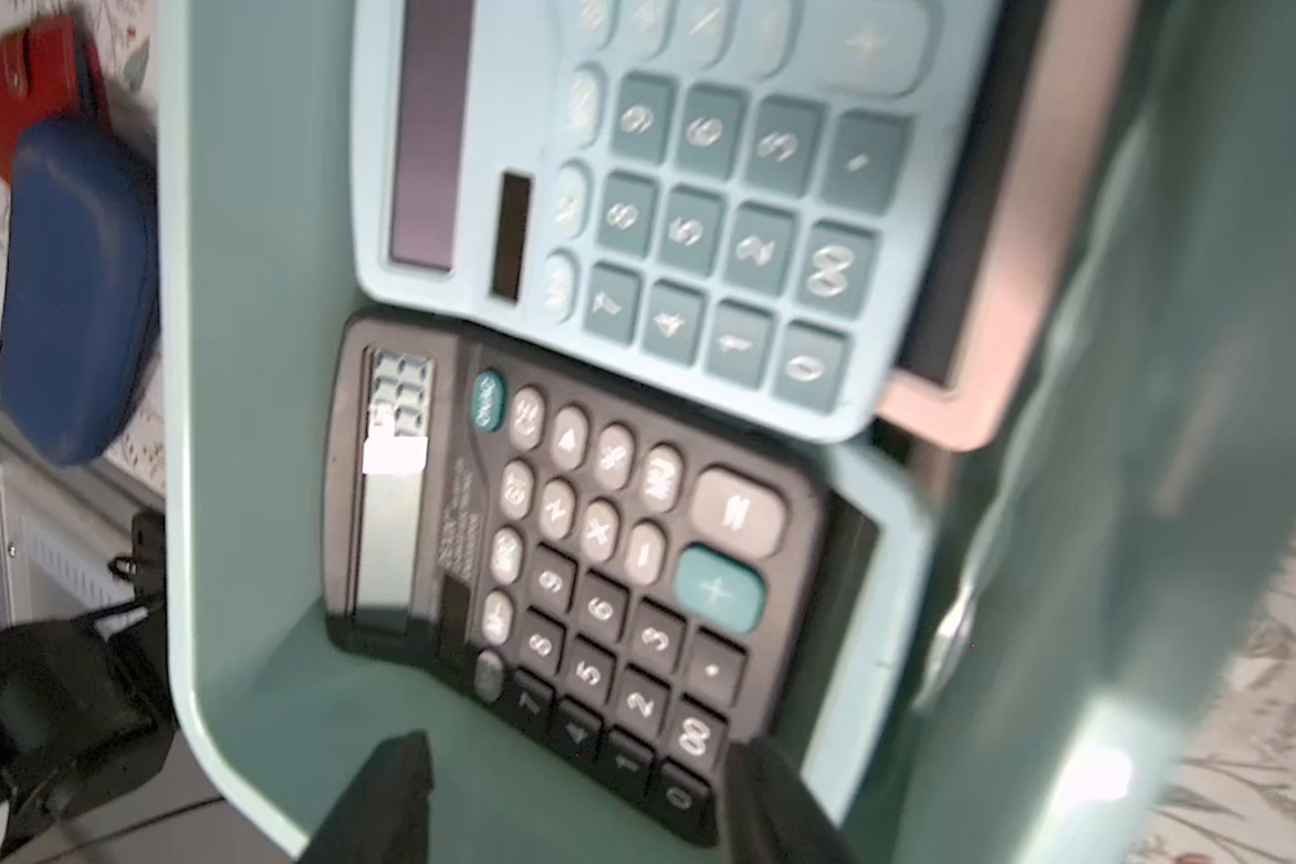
Query: Distance of the black calculator at 574,547 from the lens in meters? Number only.
Result: 0.215
Query: Determine whether the black calculator at 574,547 is narrower than 0.3 m.
Result: Yes
Query: Calculate the distance from the black calculator at 574,547 to the light blue calculator at 677,8. Measure in meters. Number only.
Result: 0.136
Query: From where this photo was taken, how far away is the light blue calculator at 677,8 in meters? Number only.
Result: 0.170
